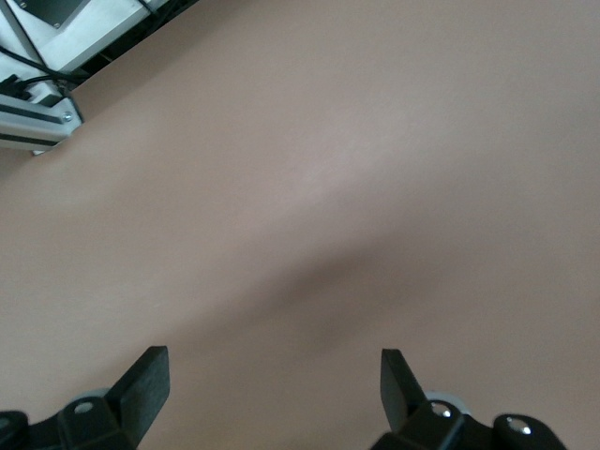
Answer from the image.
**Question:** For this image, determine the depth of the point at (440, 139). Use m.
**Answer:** 0.386 m

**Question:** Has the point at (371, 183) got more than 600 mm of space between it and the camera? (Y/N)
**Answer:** N

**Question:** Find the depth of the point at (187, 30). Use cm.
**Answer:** 40.7 cm

